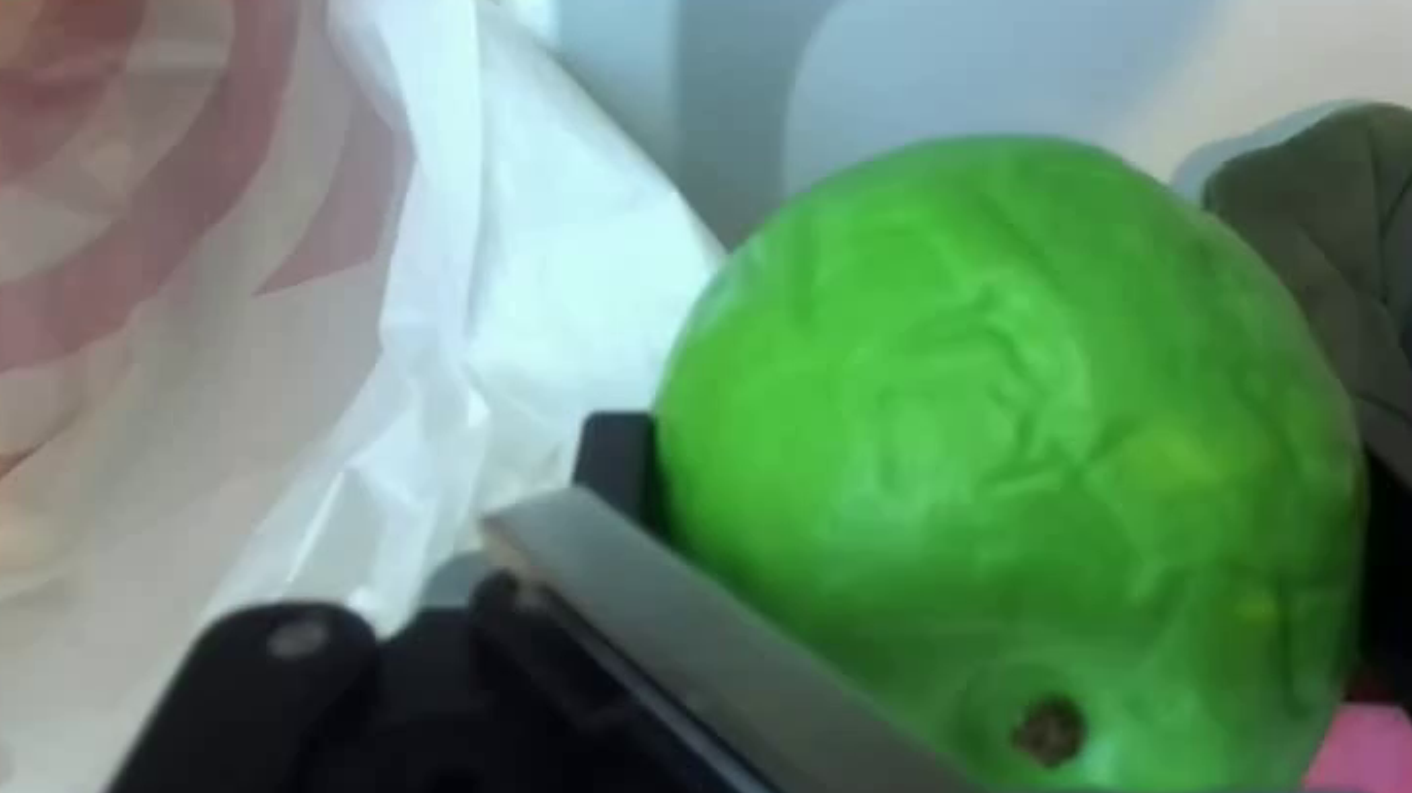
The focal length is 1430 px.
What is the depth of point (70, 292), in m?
0.357
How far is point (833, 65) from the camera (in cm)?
23.7
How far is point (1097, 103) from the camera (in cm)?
25.0
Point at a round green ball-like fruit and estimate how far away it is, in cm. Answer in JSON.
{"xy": [1006, 438], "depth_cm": 12.1}
